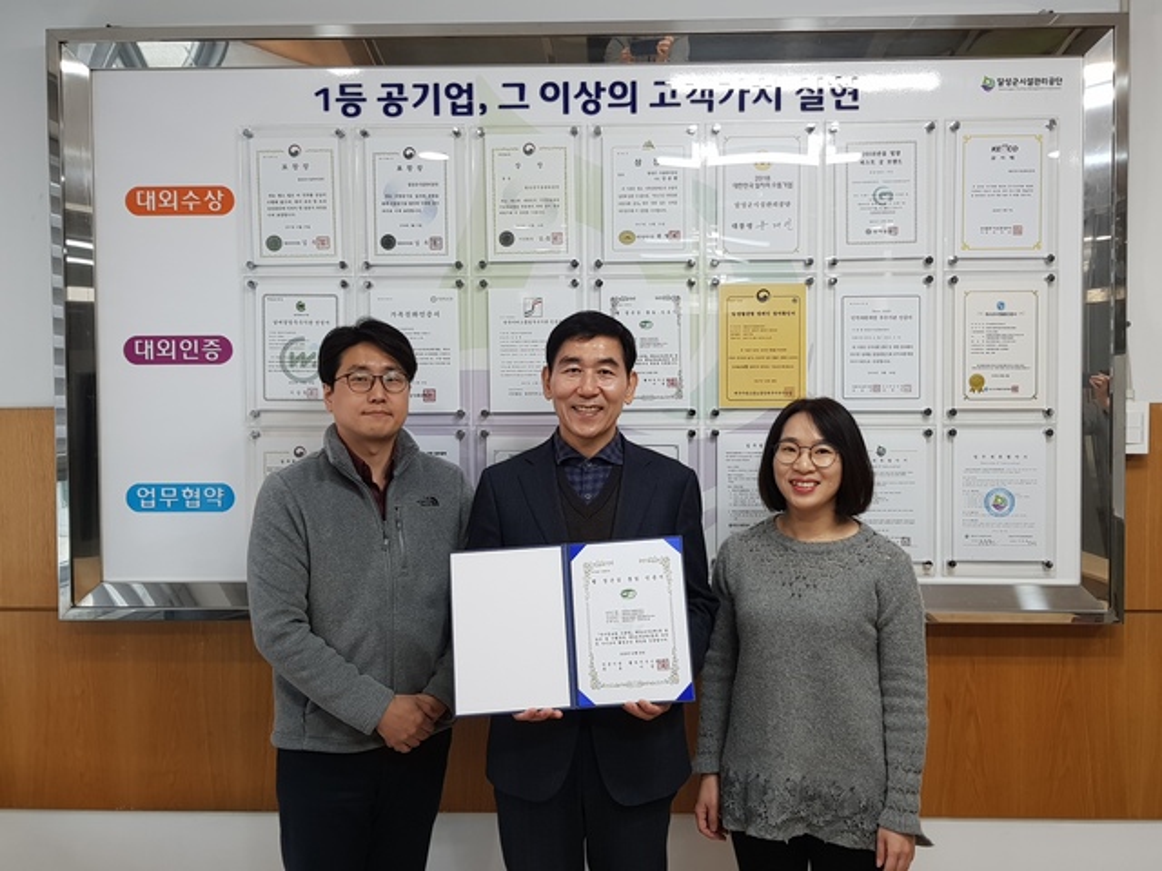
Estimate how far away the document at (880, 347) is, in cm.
202.7
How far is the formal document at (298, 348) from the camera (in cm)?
207.0
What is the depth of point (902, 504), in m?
2.031
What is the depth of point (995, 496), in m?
2.023
